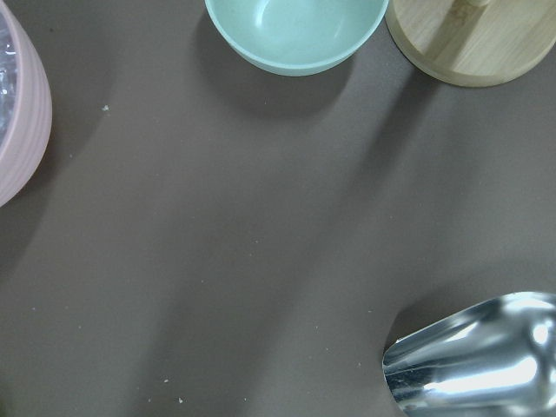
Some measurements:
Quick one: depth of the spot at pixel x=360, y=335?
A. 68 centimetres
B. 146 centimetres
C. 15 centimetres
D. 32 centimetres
D.
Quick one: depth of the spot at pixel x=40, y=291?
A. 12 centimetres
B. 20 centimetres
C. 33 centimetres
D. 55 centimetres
C.
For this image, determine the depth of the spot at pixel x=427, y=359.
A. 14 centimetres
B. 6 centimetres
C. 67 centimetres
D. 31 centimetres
D.
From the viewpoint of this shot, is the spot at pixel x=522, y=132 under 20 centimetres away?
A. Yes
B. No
B.
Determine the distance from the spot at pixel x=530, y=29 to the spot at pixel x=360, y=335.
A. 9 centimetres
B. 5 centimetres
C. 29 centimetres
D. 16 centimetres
C.
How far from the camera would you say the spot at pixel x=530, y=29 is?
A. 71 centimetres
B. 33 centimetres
B.
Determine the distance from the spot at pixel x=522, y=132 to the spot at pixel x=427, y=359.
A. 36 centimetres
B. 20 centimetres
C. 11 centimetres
B.
